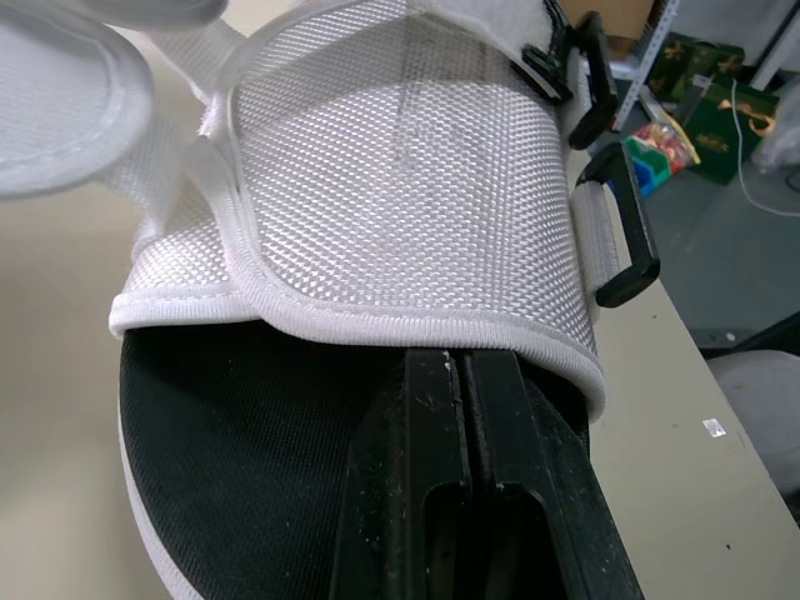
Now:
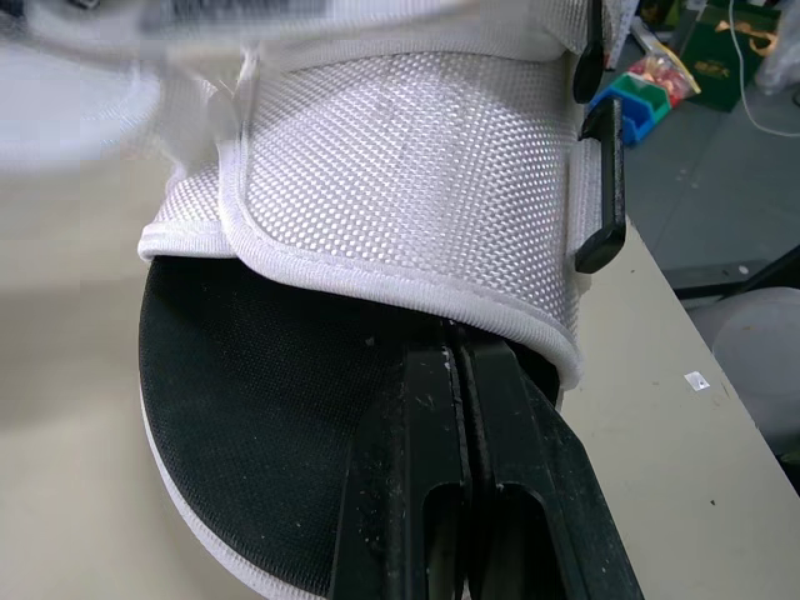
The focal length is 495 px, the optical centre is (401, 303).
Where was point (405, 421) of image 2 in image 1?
on the gripper
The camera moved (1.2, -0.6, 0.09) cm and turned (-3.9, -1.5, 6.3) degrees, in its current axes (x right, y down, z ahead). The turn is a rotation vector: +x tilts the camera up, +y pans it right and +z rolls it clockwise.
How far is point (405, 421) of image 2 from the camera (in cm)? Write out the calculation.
Match in image 1: it moves with the camera, so can't triangulate
Depth: about 6.4 cm
